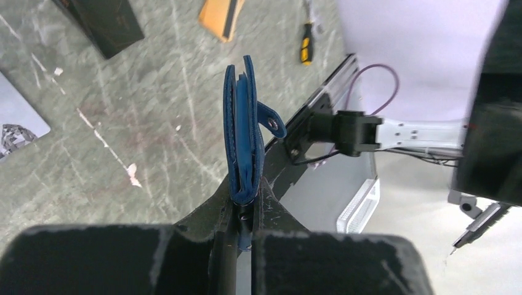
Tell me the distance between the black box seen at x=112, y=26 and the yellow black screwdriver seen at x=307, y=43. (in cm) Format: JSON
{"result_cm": 37.2}
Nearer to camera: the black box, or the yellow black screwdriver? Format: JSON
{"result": "black box"}
